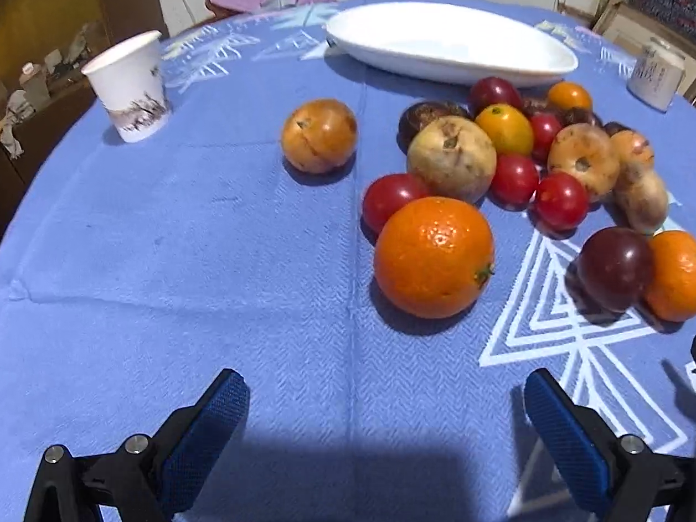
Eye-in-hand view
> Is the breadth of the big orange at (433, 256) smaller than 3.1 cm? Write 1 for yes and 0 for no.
0
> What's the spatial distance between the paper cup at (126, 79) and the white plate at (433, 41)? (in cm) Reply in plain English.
My estimate is 31.0 cm.
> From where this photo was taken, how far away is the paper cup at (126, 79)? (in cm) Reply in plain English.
That's 17.3 cm.
